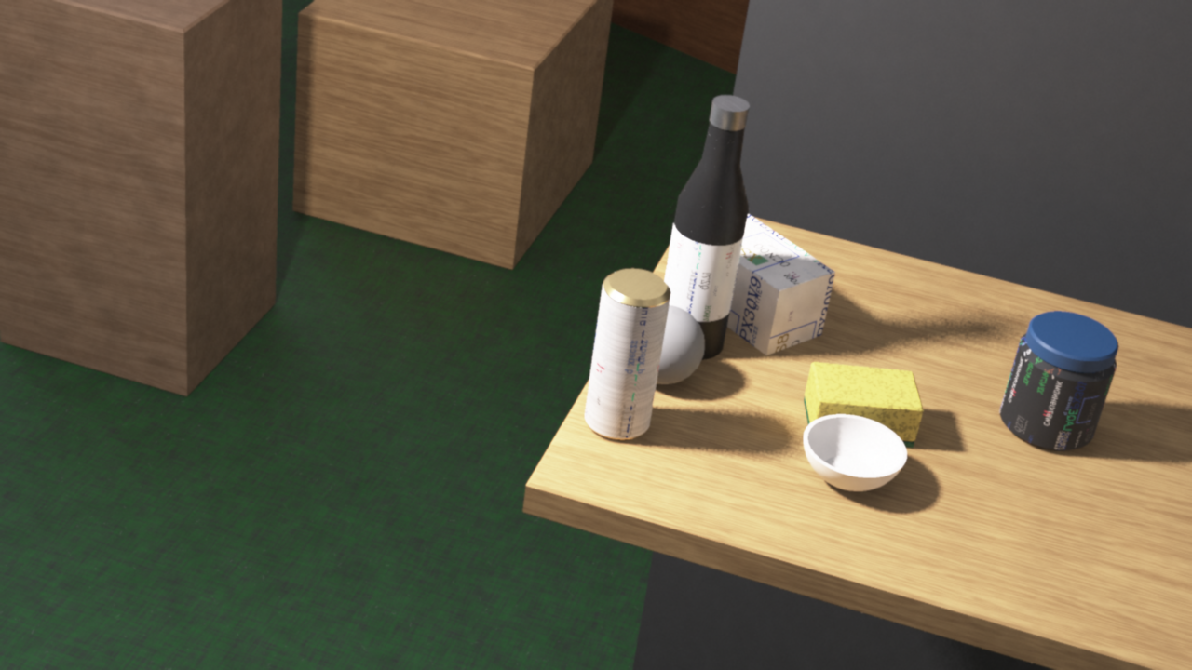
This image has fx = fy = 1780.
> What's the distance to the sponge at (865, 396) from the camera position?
1.45 metres.
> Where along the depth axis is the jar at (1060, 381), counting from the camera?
1.44 metres.
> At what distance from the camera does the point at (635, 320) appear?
1.36 metres.
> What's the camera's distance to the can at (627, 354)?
1.37 metres.
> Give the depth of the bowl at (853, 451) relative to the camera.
1.44 metres.
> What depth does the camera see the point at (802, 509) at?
1.38 metres.
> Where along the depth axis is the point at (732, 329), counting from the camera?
1.58 metres.
